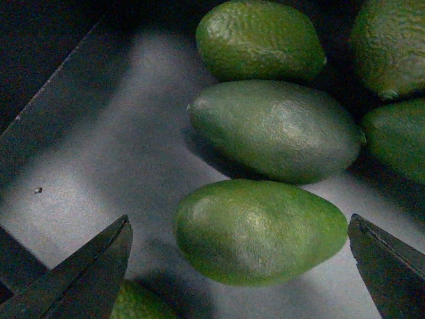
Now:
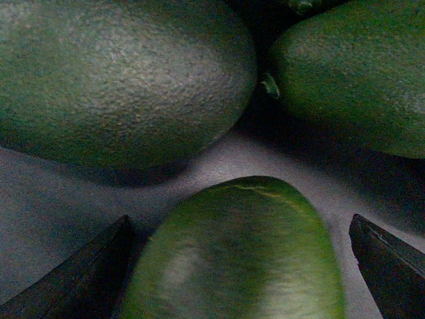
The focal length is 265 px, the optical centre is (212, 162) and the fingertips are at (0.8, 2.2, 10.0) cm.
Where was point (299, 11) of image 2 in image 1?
[384, 99]
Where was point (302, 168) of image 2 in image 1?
[369, 189]
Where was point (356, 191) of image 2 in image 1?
[407, 210]
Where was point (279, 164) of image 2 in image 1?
[356, 186]
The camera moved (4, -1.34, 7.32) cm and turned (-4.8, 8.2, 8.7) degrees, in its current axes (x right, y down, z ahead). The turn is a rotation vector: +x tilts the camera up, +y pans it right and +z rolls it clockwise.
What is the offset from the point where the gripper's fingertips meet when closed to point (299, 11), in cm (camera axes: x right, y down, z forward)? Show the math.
In image 1: (384, 99)
Lens distortion: small
Corrected for the turn = (384, 99) rotated by (4.8, -8.2, -8.7) degrees = (326, 59)
Shift in y = 59 − 11 = 48 px
Pixels from centre = 59 − 162 = -103 px
Depth = (focal length × move down − pixels from centre × move ahead) / shift = (265 × (-1.34) − (-103) × 7.32) / 48 = (-355.1 − (-753.96)) / 48 = 398.86 / 48 = 8.3 cm
Right of the camera = (x − centre x) × depth / focal length = (299 − 212) × 8.3 / 265 = 2.7 cm
Down from the camera = (y − centre y) × depth / focal length = (11 − 162) × 8.3 / 265 = -4.7 cm
Offset = (right, down, depth) − fingertips = (2.7, -4.7, 8.3) − (0.8, 2.2, 10.0) = (1.9, -6.9, -1.7) cm
Would the fingertips close on that exact spot? no
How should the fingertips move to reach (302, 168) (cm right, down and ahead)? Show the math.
In image 1: (369, 189)
Lens distortion: small
Corrected for the turn = (369, 189) rotated by (4.8, -8.2, -8.7) degrees = (322, 146)
Shift in y = 146 − 168 = -22 px
Pixels from centre = 146 − 162 = -16 px
Depth = (focal length × move down − pixels from centre × move ahead) / shift = (265 × (-1.34) − (-16) × 7.32) / (-22) = (-355.1 − (-117.12)) / (-22) = -237.98 / (-22) = 10.8 cm
Right of the camera = (x − centre x) × depth / focal length = (302 − 212) × 10.8 / 265 = 3.7 cm
Down from the camera = (y − centre y) × depth / focal length = (168 − 162) × 10.8 / 265 = 0.2 cm
Offset = (right, down, depth) − fingertips = (3.7, 0.2, 10.8) − (0.8, 2.2, 10.0) = (2.9, -2.0, 0.8) cm
Would the fingertips close on that exact spot? no
